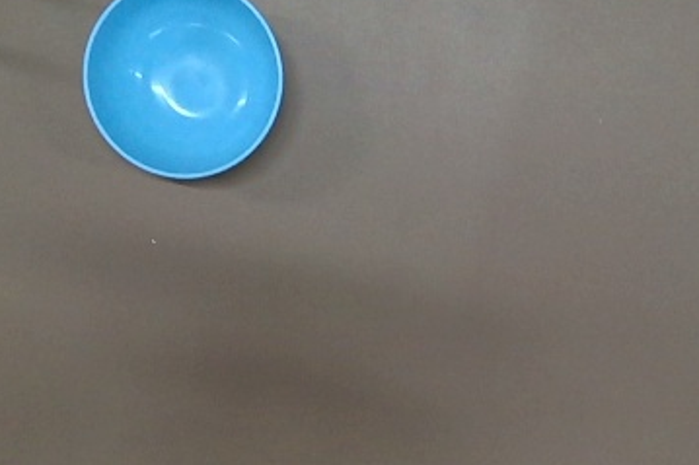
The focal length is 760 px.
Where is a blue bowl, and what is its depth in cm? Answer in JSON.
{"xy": [182, 55], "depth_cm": 53.5}
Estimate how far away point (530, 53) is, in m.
0.548
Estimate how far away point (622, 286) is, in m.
0.570
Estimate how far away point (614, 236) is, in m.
0.565
